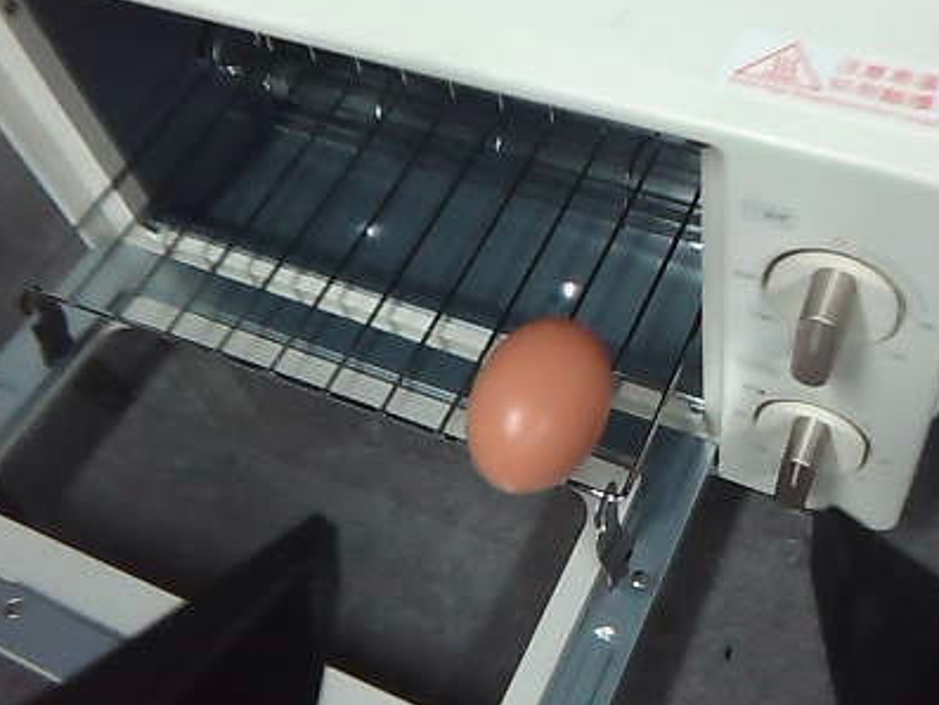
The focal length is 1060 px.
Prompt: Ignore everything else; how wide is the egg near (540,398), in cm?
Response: About 4.1 cm

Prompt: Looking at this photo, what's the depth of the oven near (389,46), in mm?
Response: About 280 mm

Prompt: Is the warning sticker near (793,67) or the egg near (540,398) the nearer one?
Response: The warning sticker

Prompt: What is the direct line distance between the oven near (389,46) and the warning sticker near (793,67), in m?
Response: About 0.104 m

